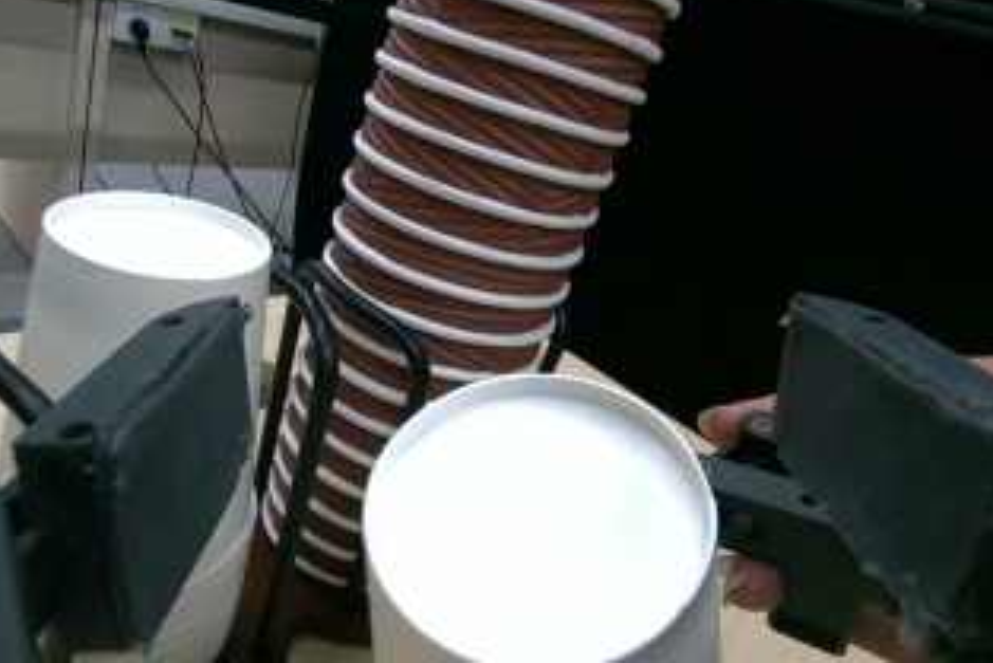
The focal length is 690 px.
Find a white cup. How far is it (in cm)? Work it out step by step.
Location: (544, 534)
Edge pixels: (363, 518), (715, 518)
Size in the image = 715 - 363 = 352 px
Real size ≈ 5.2 cm
Distance = focal length · real size / size in the image = 690 · 5.2 / 352 = 10.2 cm
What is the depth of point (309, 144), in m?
1.49
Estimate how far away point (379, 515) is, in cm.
10.4
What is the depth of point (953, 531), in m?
0.06
